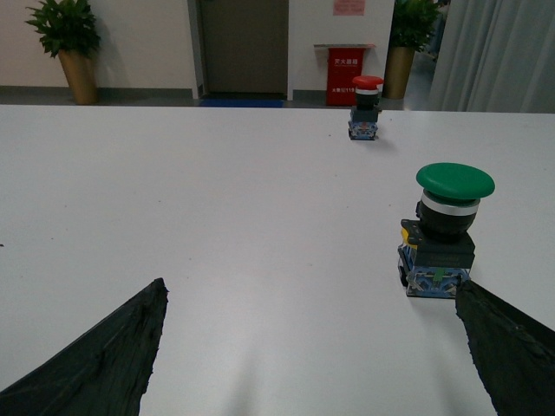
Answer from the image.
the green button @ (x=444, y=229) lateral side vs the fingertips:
right
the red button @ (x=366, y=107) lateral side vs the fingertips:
right
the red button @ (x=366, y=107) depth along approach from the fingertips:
36.6 centimetres
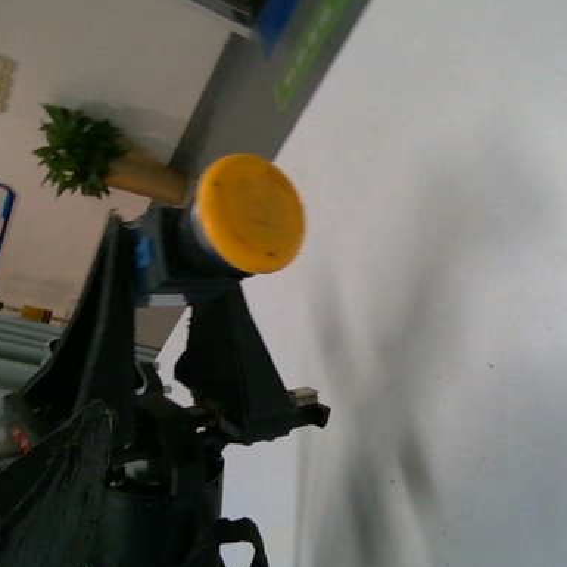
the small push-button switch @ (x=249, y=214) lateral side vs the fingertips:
left
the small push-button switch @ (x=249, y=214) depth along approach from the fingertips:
8.5 centimetres
